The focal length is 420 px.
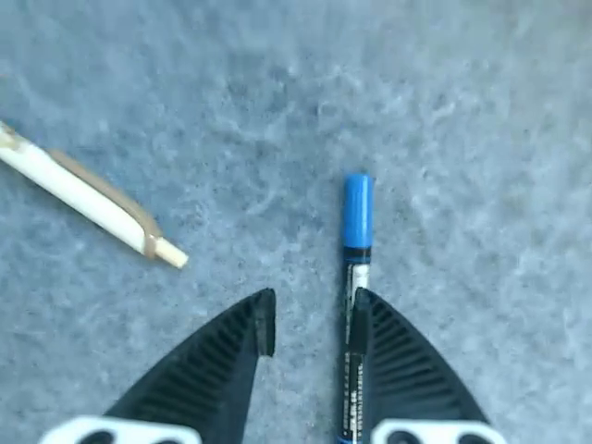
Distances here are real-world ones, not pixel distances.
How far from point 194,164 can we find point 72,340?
79 millimetres

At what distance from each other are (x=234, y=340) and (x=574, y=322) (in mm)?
129

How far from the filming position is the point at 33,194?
15.2 centimetres

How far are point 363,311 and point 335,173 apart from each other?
55mm

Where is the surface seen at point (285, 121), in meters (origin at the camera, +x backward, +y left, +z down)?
(-0.150, 0.008, -0.036)

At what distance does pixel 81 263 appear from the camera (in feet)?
0.503

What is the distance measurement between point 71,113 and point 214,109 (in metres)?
0.052

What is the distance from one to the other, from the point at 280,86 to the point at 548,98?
0.098 metres

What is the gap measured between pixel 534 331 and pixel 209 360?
0.122 m

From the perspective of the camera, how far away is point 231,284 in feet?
0.501

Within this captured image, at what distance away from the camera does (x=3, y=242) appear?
0.502 feet

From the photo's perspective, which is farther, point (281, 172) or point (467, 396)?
point (281, 172)

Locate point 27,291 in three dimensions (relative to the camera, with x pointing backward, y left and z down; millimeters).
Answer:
(-153, 103, 26)

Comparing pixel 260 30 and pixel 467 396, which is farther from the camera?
pixel 260 30

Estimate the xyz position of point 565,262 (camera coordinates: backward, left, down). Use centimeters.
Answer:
(-15.4, -9.5, 1.5)

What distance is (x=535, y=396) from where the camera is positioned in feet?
0.514

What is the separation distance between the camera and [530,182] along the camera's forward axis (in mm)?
153

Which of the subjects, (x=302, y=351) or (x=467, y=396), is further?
(x=302, y=351)

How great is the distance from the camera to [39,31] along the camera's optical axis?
0.150 m

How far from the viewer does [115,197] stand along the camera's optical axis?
15.0cm

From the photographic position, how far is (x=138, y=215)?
14.9 centimetres
